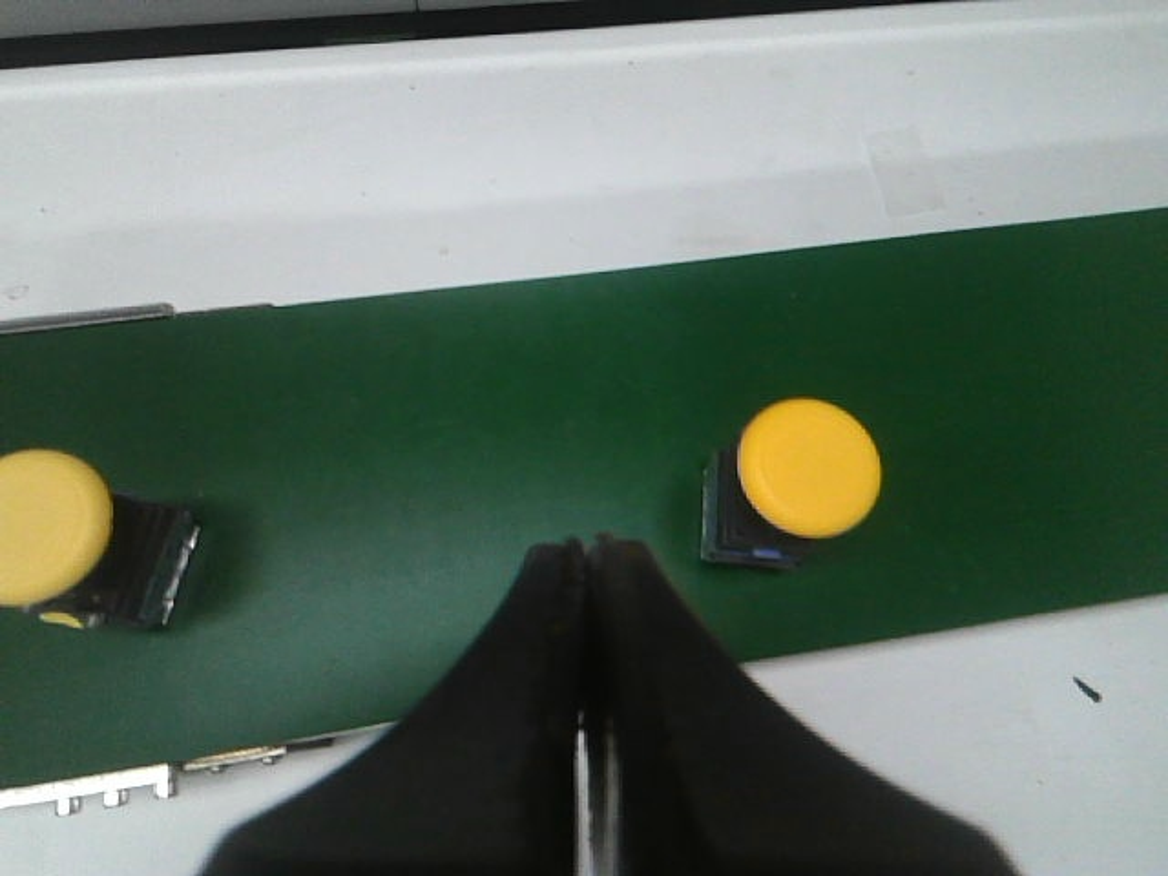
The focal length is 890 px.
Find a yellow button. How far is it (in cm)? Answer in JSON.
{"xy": [809, 460], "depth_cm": 24.9}
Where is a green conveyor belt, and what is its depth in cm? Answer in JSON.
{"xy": [371, 455], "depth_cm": 30.3}
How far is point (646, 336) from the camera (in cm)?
32.4
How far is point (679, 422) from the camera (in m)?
0.315
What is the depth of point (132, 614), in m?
0.265
